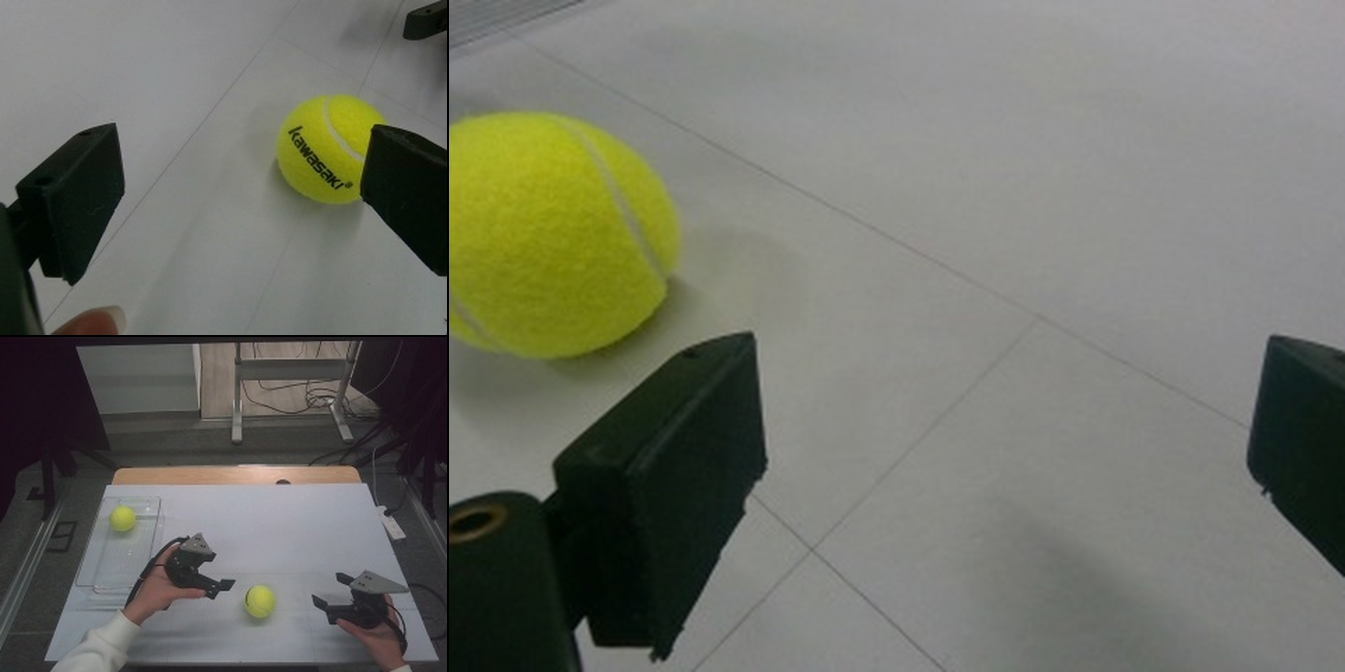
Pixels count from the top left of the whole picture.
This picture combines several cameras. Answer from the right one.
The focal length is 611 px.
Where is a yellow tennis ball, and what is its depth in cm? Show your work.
Position in the image: (526, 234)
Edge pixels: (531, 113), (531, 357)
Apparent span = 357 − 113 = 244 px
Real span ≈ 6.2 cm
Depth = focal length × real span / apparent span = 611 × 6.2 / 244 = 15.5 cm
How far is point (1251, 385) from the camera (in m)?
0.169
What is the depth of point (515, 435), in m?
0.168
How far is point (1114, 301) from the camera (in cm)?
19.2
